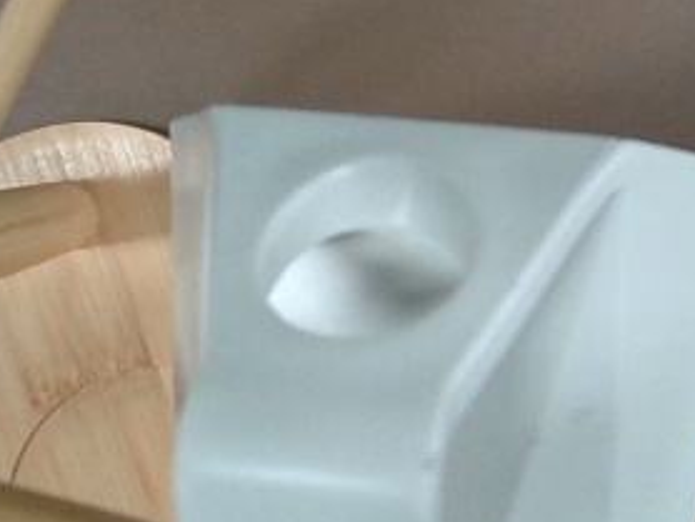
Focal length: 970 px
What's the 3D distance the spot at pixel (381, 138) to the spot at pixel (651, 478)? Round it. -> Roughly 6 cm in a straight line.
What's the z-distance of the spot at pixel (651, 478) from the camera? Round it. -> The depth is 13 cm.
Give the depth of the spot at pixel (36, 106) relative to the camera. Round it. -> 37 cm from the camera.
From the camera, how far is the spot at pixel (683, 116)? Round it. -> I'd estimate 37 cm.
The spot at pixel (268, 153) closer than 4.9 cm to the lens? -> nope
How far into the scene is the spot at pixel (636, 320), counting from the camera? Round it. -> Maybe 12 cm.
